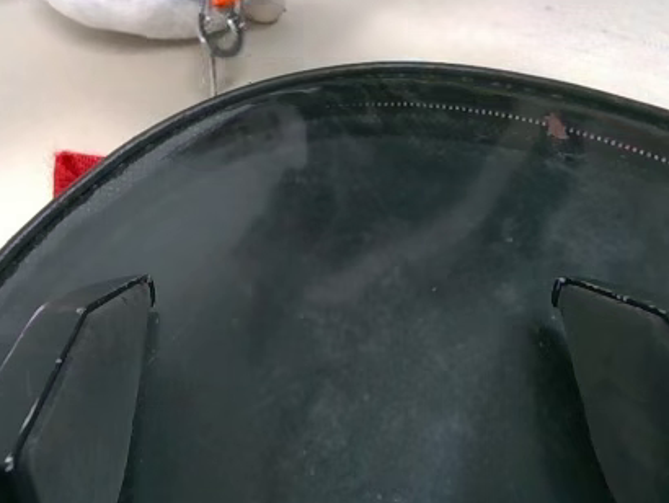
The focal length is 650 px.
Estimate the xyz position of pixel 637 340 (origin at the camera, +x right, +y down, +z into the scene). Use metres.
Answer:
(0.038, 0.011, 0.082)

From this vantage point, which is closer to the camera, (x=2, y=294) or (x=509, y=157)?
(x=2, y=294)

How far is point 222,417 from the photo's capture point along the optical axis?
0.099 m

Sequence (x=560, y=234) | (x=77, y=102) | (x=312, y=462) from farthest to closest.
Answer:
(x=77, y=102), (x=560, y=234), (x=312, y=462)

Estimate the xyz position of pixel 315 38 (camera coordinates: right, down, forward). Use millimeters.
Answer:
(-6, -65, 197)

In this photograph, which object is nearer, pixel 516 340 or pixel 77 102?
pixel 516 340

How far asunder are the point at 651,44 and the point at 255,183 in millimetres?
139

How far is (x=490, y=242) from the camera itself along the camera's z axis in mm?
125

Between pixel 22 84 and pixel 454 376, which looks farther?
pixel 22 84

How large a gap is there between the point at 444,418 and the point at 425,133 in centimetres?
7.1

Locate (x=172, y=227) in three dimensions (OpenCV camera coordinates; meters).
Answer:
(-0.032, -0.005, 0.125)

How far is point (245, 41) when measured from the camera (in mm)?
194

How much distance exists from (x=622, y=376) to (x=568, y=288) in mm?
24

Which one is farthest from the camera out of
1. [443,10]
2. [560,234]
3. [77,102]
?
[443,10]

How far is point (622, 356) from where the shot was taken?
8.6cm

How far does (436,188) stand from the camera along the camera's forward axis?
0.136 m

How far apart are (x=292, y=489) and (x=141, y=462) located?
0.023 metres

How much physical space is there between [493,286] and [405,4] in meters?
0.133

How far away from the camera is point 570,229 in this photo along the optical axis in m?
0.128

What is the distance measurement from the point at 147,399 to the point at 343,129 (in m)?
0.076

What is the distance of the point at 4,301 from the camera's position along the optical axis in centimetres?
11.4

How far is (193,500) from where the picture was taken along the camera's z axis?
0.091m

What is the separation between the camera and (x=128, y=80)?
181 mm
